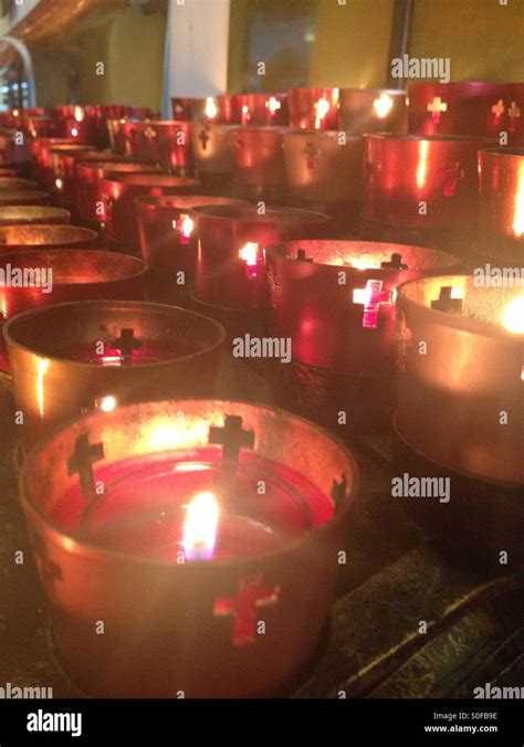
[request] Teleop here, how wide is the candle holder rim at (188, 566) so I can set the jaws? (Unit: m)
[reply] About 0.062 m across.
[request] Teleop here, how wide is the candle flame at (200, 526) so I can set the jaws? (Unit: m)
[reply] About 0.007 m across.
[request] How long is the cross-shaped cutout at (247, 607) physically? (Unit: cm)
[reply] Around 1.3 cm long.
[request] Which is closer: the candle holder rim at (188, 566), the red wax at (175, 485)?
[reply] The candle holder rim, by the look of it.
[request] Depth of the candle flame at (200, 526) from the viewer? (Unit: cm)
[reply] Somewhere near 23.8 cm.
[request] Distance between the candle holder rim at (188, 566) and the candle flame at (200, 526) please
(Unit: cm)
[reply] Estimated: 4.3 cm.
